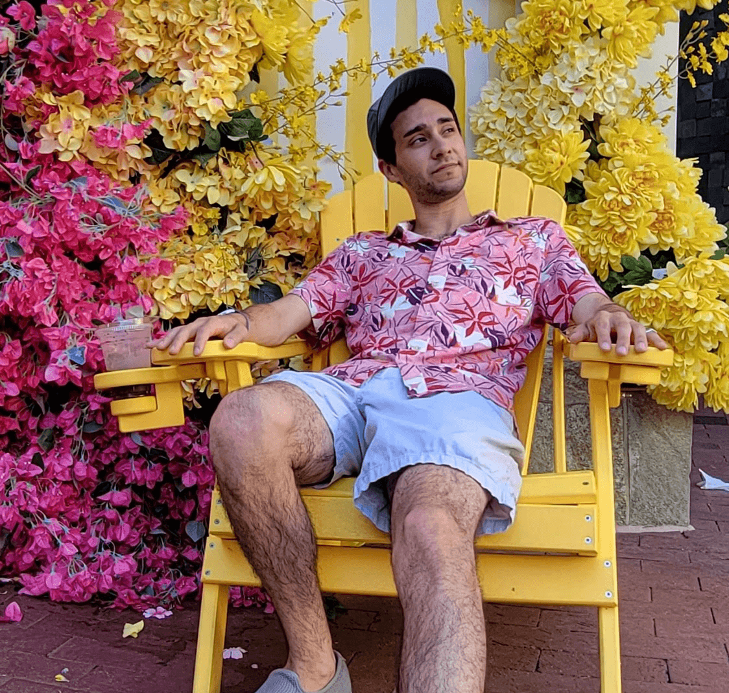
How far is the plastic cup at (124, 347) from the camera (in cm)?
195.0
